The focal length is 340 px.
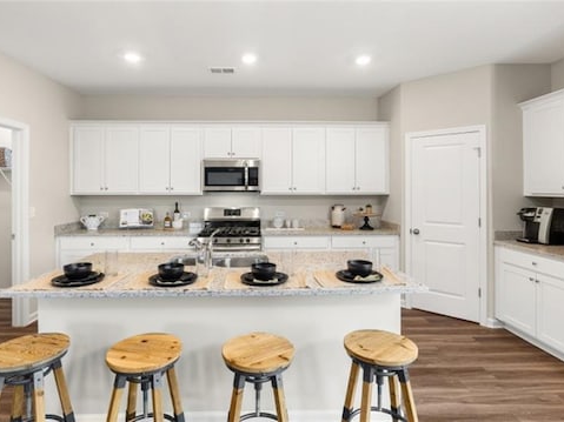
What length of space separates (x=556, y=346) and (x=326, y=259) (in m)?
2.14

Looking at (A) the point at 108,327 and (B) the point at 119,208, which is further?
(B) the point at 119,208

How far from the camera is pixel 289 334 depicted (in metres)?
2.05

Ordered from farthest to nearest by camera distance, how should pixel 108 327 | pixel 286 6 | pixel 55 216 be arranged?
pixel 55 216 > pixel 286 6 > pixel 108 327

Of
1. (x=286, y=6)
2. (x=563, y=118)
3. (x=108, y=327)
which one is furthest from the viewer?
(x=563, y=118)

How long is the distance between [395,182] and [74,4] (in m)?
3.78

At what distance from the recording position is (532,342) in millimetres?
3295

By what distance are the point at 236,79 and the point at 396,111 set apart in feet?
6.67

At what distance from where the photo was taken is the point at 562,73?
366cm

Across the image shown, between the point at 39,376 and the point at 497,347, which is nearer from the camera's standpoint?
the point at 39,376

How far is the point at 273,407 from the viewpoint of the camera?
207 centimetres

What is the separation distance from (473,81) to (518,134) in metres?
0.73

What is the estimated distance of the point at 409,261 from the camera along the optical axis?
420cm

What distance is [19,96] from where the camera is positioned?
3.46 m

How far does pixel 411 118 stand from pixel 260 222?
7.67 feet

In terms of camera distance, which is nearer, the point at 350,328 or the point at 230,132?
the point at 350,328

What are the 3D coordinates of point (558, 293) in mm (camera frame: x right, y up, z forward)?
(2266, -676, 2918)

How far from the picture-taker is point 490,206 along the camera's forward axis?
3706mm

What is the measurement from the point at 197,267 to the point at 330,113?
11.3 ft

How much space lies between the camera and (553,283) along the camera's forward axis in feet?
9.72

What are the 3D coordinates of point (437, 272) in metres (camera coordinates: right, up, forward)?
(1.78, -0.70, 4.04)

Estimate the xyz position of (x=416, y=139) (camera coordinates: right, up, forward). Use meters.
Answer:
(1.60, 0.86, 4.17)

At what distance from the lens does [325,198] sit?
4.91m
